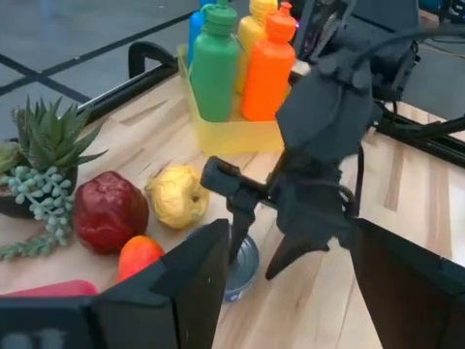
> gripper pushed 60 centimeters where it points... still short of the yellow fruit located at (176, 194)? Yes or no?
No
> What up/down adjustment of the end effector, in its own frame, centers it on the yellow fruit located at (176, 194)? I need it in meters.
Down 0.083 meters
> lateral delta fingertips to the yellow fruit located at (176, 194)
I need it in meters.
Left 0.112 meters
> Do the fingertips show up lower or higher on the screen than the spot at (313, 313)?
Higher
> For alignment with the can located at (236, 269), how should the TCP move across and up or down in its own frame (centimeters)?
Left 4.4 centimeters; down 16.1 centimeters
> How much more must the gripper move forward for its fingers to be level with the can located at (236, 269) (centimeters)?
19.8 centimeters
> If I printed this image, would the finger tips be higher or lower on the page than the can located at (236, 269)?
Higher
